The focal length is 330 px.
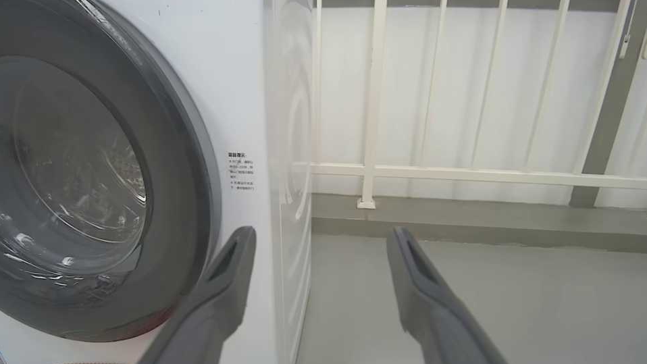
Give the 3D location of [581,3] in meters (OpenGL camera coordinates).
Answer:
(0.947, 0.656, -1.267)

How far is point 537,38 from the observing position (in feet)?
4.230

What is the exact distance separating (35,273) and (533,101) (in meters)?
1.612

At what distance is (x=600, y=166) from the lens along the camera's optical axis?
140.9 centimetres

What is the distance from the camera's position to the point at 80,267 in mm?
499

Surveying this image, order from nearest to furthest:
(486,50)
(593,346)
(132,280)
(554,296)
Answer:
(132,280) < (593,346) < (554,296) < (486,50)

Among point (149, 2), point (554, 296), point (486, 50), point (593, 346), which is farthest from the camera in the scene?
point (486, 50)

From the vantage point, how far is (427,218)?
135.8 cm

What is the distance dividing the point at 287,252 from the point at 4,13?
464 mm

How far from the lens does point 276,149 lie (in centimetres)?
44.3

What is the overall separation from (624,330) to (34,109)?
1.392m

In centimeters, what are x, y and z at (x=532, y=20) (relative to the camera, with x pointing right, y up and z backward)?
(76.7, 59.2, -127.4)

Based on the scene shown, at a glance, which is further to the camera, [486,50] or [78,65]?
[486,50]

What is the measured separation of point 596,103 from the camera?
51.67 inches

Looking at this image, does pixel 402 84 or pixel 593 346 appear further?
pixel 402 84

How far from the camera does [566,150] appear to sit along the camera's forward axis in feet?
4.684

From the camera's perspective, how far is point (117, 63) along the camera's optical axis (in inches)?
13.67

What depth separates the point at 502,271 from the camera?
3.714ft

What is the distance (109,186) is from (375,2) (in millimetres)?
1150

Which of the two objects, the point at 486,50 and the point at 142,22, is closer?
the point at 142,22

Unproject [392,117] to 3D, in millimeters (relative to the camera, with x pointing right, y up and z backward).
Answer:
(284, 265, -1422)

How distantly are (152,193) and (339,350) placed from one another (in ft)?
1.950

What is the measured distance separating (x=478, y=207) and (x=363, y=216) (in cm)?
53.4
